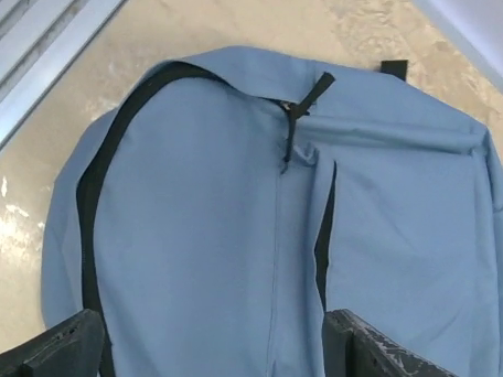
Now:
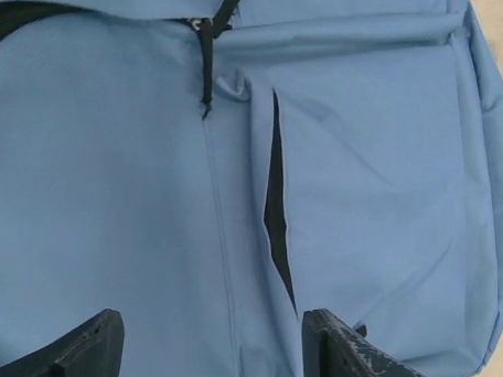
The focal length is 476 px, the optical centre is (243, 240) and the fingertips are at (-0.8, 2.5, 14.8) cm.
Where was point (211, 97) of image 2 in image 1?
[290, 157]
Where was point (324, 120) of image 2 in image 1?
[370, 191]
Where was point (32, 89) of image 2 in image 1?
[177, 119]
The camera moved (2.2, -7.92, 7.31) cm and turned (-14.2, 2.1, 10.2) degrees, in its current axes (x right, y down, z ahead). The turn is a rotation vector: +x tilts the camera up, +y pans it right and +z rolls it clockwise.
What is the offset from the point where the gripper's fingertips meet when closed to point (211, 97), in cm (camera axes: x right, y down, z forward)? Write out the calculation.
Match in image 1: (290, 157)
Lens distortion: small
Without the rotation = (290, 157) rotated by (14.2, -2.1, -10.2) degrees = (248, 22)
Disparity in y = 22 − 97 = -75 px
Pixels from centre = 22 − 240 = -218 px
Depth = (focal length × move down − pixels from centre × move ahead) / disparity = (476 × (-7.92) − (-218) × 7.31) / (-75) = (-3769.92 − (-1593.58)) / (-75) = -2176.34 / (-75) = 29.0 cm
Right of the camera = (x − centre x) × depth / focal length = (211 − 243) × 29.0 / 476 = -1.9 cm
Down from the camera = (y − centre y) × depth / focal length = (97 − 240) × 29.0 / 476 = -8.7 cm
From the fingertips = (right, down, depth) − fingertips = (-1.9, -8.7, 29.0) − (-0.8, 2.5, 14.8) = (-1.1, -11.2, 14.2) cm
Between the fingers? no
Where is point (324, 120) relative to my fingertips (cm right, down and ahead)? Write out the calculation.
Match in image 1: (370, 191)
Lens distortion: small
Without the rotation = (370, 191) rotated by (14.2, -2.1, -10.2) degrees = (337, 46)
Disparity in y = 46 − 120 = -74 px
Pixels from centre = 46 − 240 = -194 px
Depth = (focal length × move down − pixels from centre × move ahead) / disparity = (476 × (-7.92) − (-194) × 7.31) / (-74) = (-3769.92 − (-1418.14)) / (-74) = -2351.78 / (-74) = 31.8 cm
Right of the camera = (x − centre x) × depth / focal length = (324 − 243) × 31.8 / 476 = 5.4 cm
Down from the camera = (y − centre y) × depth / focal length = (120 − 240) × 31.8 / 476 = -8.0 cm
From the fingertips = (right, down, depth) − fingertips = (5.4, -8.0, 31.8) − (-0.8, 2.5, 14.8) = (6.2, -10.5, 17.0) cm
Between the fingers? no
